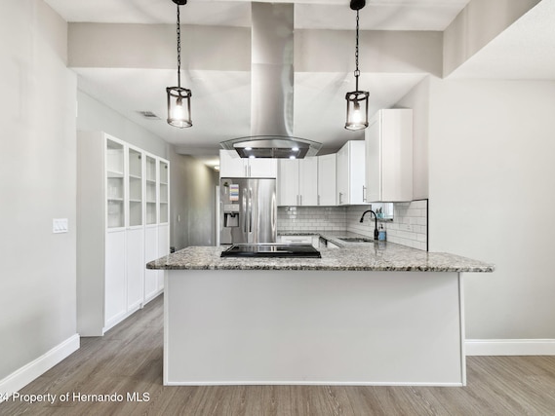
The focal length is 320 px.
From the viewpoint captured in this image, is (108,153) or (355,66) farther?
(108,153)

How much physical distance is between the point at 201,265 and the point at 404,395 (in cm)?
153

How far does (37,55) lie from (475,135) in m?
3.47

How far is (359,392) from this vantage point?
6.89 ft

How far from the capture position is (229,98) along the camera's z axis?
338cm

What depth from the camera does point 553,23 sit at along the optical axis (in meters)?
1.93

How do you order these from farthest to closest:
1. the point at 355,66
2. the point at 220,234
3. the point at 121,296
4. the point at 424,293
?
the point at 220,234 > the point at 121,296 > the point at 355,66 > the point at 424,293

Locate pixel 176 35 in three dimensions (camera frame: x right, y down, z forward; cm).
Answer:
(-85, -144, 273)

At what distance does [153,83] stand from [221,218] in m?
2.44

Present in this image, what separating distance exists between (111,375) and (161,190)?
2867mm

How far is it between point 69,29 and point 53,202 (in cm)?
146

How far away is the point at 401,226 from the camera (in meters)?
3.32

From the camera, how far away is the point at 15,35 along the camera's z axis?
2.20 metres

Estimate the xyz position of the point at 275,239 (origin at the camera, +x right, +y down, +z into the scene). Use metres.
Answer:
(-0.03, 0.49, 5.06)

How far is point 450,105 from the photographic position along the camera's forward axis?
2.71m

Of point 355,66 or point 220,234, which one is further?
point 220,234

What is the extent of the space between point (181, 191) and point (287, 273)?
4466 millimetres

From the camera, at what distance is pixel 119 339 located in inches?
120

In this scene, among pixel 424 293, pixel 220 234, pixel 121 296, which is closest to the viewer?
pixel 424 293

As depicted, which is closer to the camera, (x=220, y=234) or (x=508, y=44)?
(x=508, y=44)

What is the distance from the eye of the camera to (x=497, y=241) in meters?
2.70

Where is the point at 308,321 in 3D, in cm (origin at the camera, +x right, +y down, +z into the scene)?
(21, 77, 218)

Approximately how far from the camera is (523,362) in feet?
8.26
